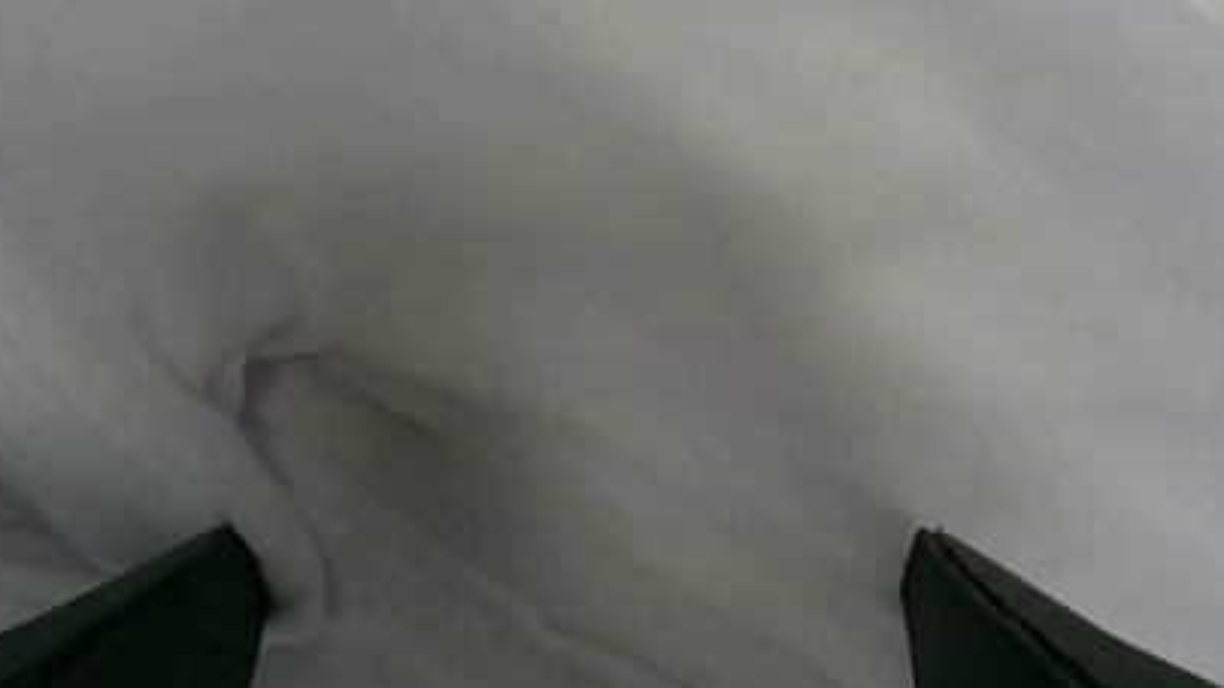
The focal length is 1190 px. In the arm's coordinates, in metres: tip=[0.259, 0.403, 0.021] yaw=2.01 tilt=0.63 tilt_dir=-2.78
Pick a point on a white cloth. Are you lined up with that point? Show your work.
White cloth: at (522, 153)
Spot straight below the gripper: (583, 556)
Offset right in the image ≈ -0.007 m
Offset up in the image ≈ 0.049 m
Image right, in the arm's axes = (cos(yaw), sin(yaw)) = (cos(2.01), sin(2.01)) = (-0.425, 0.905)
Image up, in the arm's axes = (-sin(yaw), cos(yaw)) = (-0.905, -0.425)
Move = offset right × image right + offset up × image up = -0.007 × (-0.425, 0.905) + 0.049 × (-0.905, -0.425) = (-0.041, -0.027) m
New position = tip + move = (0.259, 0.403) + (-0.041, -0.027) = (0.218, 0.376) m
Length of the move = √((-0.041)² + (-0.027)²) = 0.049 m
Lined up (within 0.02 m)? 0.049 ≥ 0.02, so no
